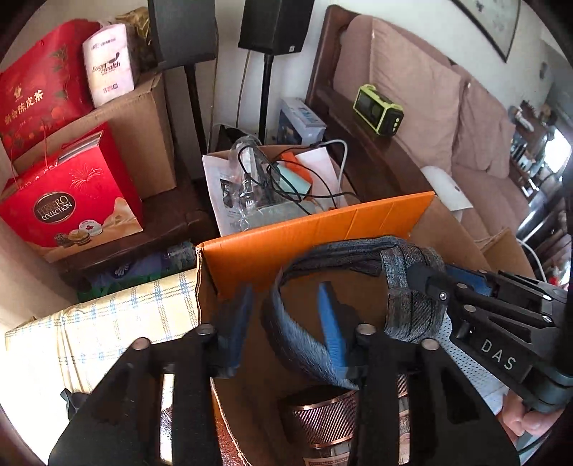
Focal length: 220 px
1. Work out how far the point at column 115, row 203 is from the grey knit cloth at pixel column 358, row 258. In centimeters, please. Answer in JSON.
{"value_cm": 41.6}
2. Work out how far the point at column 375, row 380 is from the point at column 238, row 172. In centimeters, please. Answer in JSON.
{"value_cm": 46.3}
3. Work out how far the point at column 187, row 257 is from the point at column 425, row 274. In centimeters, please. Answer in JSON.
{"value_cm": 47.7}
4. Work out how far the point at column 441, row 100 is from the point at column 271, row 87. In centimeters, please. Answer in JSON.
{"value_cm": 65.8}
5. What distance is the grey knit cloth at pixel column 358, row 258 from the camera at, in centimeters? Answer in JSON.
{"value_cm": 19.7}
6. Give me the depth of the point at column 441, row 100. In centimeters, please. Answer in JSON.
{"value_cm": 57.0}
